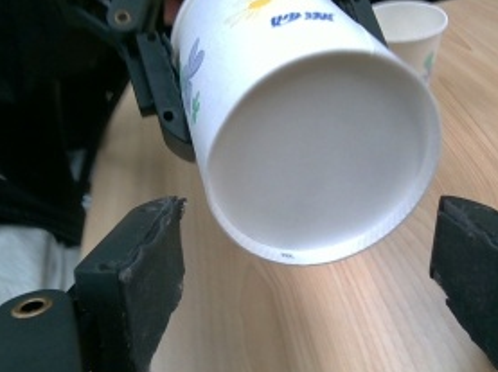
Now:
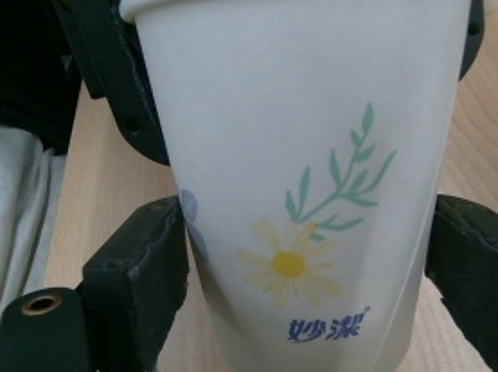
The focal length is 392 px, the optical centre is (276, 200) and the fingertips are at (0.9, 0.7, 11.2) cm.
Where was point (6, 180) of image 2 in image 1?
[34, 272]
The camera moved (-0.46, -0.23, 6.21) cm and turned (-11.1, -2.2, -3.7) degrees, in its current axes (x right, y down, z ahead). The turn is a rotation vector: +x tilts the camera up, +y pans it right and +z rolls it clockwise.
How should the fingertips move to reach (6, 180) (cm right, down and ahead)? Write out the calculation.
Match in image 1: (34, 272)
Lens distortion: small
Corrected for the turn = (34, 272) rotated by (11.1, 2.2, 3.7) degrees = (56, 180)
Parallax in x = 56 - 6 = 50 px
Pixels from centre = 56 - 276 = -220 px
Depth = (focal length * move right - pixels from centre * move ahead) / parallax = (392 * (-0.46) - (-220) * 6.21) / 50 = (-180.32 - (-1366.2)) / 50 = 1185.88 / 50 = 23.7 cm
Right of the camera = (x - centre x) * depth / focal length = (6 - 276) * 23.7 / 392 = -16.3 cm
Down from the camera = (y - centre y) * depth / focal length = (180 - 200) * 23.7 / 392 = -1.2 cm
Offset = (right, down, depth) - fingertips = (-16.3, -1.2, 23.7) - (0.9, 0.7, 11.2) = (-17.2, -1.9, 12.5) cm
Between the fingers? no
